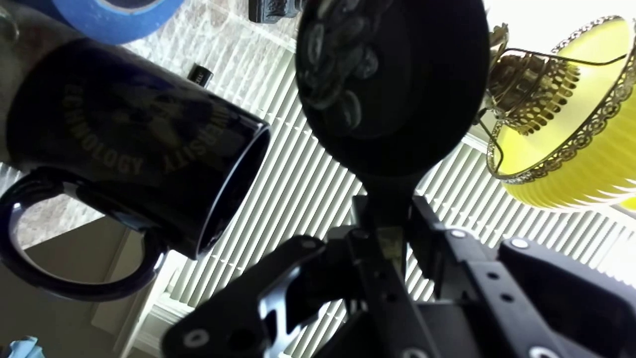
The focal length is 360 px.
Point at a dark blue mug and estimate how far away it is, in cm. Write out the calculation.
Location: (126, 140)
Opposite edges: (56, 294), (167, 71)
Span in pixels = sqrt((167 - 56)^2 + (294 - 71)^2) = 249 px
Actual span: about 10.9 cm
Distance = focal length * actual span / span in pixels = 360 * 10.9 / 249 = 15.8 cm
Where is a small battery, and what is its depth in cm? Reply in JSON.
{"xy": [201, 72], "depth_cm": 30.1}
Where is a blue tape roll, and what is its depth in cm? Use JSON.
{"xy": [116, 21], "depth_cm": 15.0}
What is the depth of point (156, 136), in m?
0.155
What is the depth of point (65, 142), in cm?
15.4
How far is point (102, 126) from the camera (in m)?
0.153
